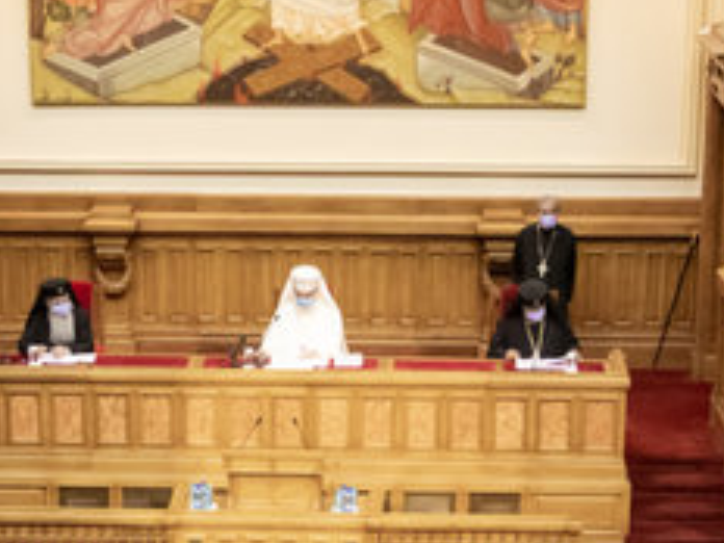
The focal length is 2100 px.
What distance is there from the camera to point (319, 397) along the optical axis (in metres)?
14.3

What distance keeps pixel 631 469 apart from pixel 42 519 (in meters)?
4.46

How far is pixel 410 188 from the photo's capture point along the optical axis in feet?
57.6

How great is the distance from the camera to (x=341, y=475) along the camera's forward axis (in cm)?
1430

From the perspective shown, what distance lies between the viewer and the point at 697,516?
48.2 feet

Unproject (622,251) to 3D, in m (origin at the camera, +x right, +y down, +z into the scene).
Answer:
(2.15, -0.16, 17.40)

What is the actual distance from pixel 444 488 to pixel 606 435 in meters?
1.18

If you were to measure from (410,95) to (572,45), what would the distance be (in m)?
1.38

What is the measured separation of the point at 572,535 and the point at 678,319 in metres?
5.05

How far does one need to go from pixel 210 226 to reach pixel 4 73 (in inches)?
84.0

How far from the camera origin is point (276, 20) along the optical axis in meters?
17.3

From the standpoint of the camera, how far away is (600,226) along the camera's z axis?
56.8ft

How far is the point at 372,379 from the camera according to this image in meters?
14.3

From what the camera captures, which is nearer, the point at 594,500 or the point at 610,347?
the point at 594,500

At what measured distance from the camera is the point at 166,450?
1433 centimetres

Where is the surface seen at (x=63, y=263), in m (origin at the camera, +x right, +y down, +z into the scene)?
(-2.50, -0.06, 17.57)

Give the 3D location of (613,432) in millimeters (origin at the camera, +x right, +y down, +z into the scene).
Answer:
(1709, 1095, 14296)

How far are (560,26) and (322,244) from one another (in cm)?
264

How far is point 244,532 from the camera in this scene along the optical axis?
41.5 feet
